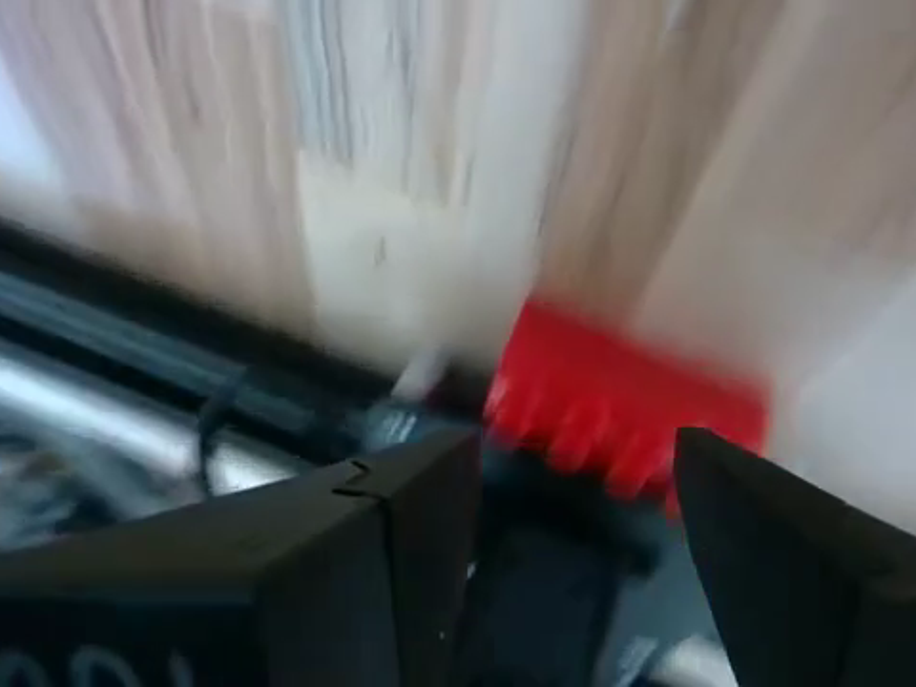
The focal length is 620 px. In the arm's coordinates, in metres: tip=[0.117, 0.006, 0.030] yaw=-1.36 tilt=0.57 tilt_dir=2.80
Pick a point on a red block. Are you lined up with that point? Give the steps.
Red block: pixel (619, 405)
Where the gripper would land: (630, 291)
Offset right in the picture ≈ 0.004 m
Offset up in the picture ≈ -0.016 m
Picture right, in the arm's axes = (cos(yaw), sin(yaw)) = (cos(-1.36), sin(-1.36)) = (0.209, -0.978)
Picture up, in the arm's axes = (-sin(yaw), cos(yaw)) = (0.978, 0.209)
Move = offset right × picture right + offset up × picture up = 0.004 × (0.209, -0.978) + (-0.016) × (0.978, 0.209) = (-0.015, -0.007) m
Target = tip + move = (0.117, 0.006) + (-0.015, -0.007) = (0.102, -0.001) m
Length of the move = √((-0.015)² + (-0.007)²) = 0.017 m
Lined up (within 0.02 m)? 0.017 < 0.02, so yes
